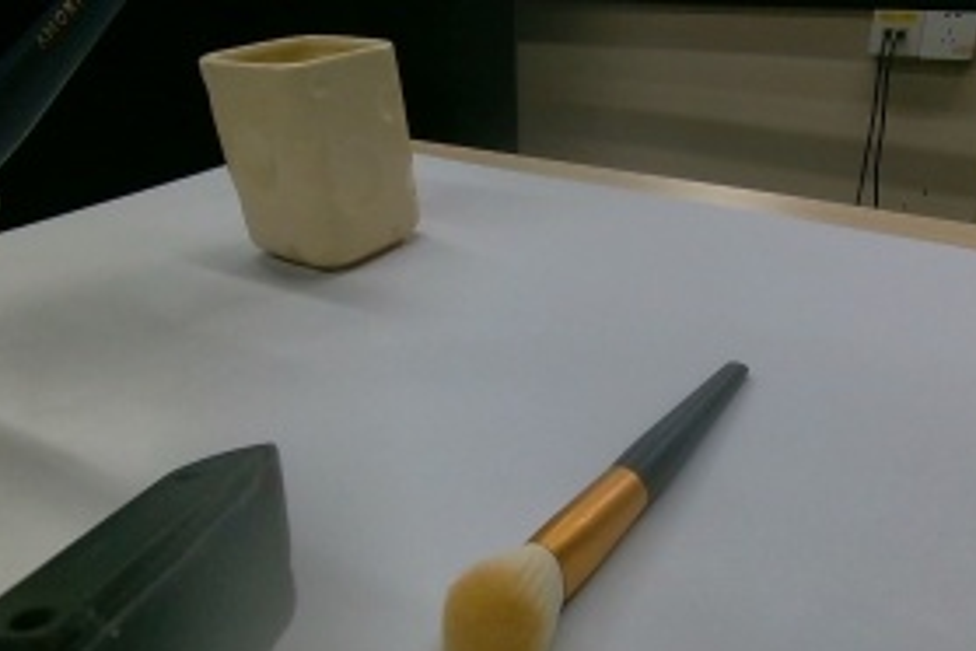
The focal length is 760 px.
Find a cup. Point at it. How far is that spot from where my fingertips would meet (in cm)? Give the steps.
Where the fingertips would meet: pixel (646, 463), depth ~ 11.2 cm
Cup: pixel (306, 89), depth ~ 36.9 cm
Forward = object depth - fingertip depth = 36.9 - 11.2 = 25.7 cm
Right of the fingertips ~ -14.6 cm
Down from the fingertips ~ -16.7 cm
Distance = sqrt(forward**2 + right**2 + down**2) = sqrt(25.7**2 + (-14.6)**2 + (-16.7)**2) = 33.9 cm
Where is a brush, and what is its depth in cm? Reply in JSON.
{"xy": [512, 589], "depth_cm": 18.8}
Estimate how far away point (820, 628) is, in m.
0.205
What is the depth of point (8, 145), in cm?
23.0
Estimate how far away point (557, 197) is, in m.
0.510
